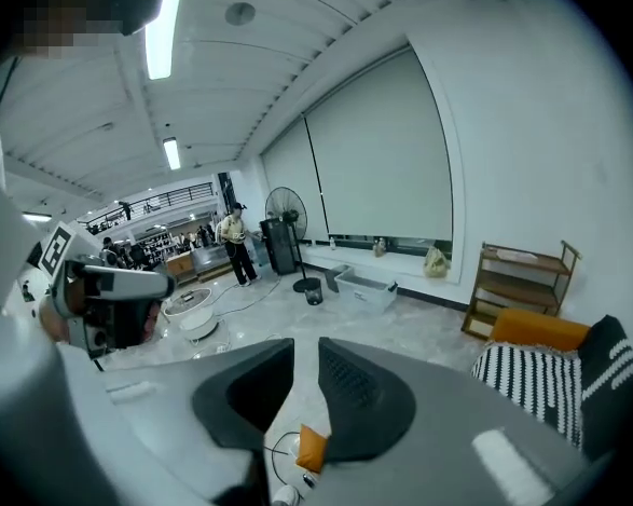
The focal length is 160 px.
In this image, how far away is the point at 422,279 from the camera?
149.7cm

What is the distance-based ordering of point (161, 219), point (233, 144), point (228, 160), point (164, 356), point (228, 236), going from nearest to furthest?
point (164, 356) < point (228, 236) < point (233, 144) < point (228, 160) < point (161, 219)

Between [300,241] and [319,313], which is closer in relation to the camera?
[319,313]

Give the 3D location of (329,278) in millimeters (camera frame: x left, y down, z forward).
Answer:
(-173, 344, 2148)

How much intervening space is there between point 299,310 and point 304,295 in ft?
1.092

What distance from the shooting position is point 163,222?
17.442 feet

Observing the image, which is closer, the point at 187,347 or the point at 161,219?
the point at 187,347

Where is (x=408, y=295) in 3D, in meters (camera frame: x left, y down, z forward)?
(-1.024, 0.460, 1.671)

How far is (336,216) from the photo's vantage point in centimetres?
236.6

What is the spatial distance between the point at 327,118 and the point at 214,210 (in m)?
6.786

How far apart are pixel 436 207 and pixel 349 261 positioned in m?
1.205

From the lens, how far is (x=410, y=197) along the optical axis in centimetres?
149.3

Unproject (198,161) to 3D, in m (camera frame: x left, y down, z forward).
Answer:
(2.773, -2.237, 3.062)

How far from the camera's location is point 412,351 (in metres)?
1.040

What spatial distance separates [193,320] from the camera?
59.43 inches

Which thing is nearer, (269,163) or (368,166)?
(368,166)

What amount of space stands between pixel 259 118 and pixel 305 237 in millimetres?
2413

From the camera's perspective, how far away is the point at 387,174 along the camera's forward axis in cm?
157.9

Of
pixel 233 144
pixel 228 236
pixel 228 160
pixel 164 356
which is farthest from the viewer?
pixel 228 160

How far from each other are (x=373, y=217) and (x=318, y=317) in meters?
1.325

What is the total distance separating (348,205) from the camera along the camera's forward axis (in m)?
2.131

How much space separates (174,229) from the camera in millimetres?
5460

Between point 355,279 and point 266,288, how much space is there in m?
1.432
